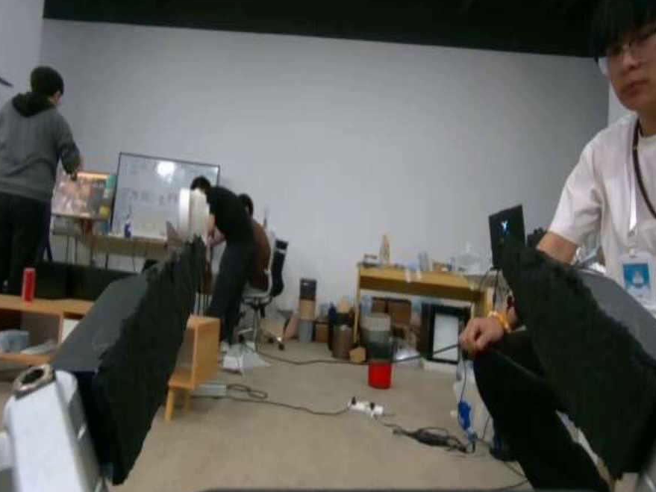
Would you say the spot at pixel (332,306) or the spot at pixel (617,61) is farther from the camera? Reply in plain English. The spot at pixel (332,306), it's more distant.
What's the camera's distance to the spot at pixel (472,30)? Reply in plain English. Approximately 4.95 m.
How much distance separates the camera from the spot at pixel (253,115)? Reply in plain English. It's about 4.99 m away.
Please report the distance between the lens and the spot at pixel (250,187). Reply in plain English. Looks like 4.86 m.
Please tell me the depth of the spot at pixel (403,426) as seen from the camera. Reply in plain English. 2.12 m.
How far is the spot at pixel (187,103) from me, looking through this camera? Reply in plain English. Roughly 5.05 m.
